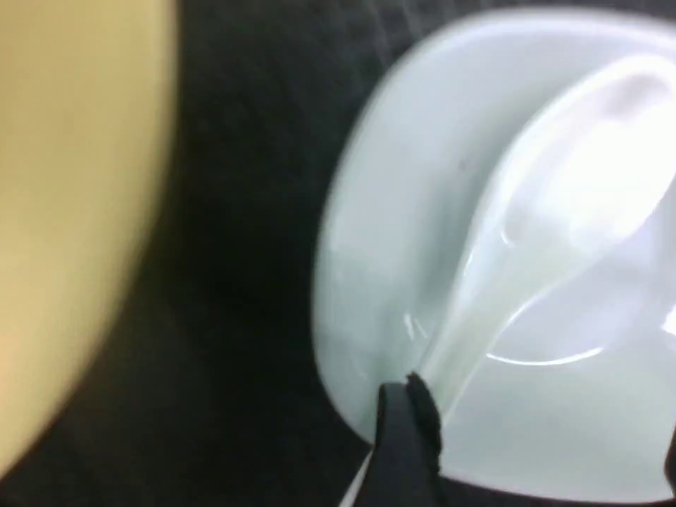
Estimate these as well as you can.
1. Pixel (483, 375) is how far from the camera?
Relative to the camera, pixel (483, 375) sits at a depth of 187 mm.
2. Please estimate how far pixel (497, 322) lies from pixel (581, 39).
distance from pixel (497, 322) to pixel (581, 39) is roughly 79 mm
3. Tell me how far into the scene pixel (385, 233) sits, measured from the camera.
From where the picture was taken, pixel (385, 233) is about 186 mm away.
4. Could you estimate how far pixel (673, 44) is from the camera?
Pixel (673, 44) sits 174 mm from the camera.
